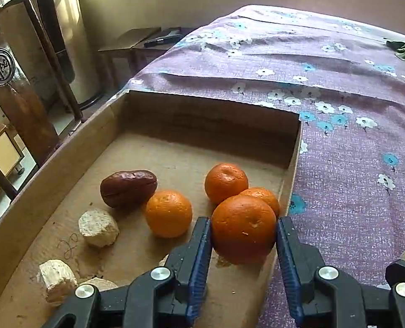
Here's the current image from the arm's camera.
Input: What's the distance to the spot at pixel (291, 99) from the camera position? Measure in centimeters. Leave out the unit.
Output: 31.0
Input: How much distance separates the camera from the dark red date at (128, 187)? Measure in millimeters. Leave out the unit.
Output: 197
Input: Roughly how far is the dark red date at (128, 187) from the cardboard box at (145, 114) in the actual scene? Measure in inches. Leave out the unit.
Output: 5.0
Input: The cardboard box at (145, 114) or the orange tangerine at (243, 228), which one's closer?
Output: orange tangerine
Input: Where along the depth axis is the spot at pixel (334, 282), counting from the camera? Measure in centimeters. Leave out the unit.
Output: 6.8
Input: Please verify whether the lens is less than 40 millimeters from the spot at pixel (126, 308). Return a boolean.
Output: False
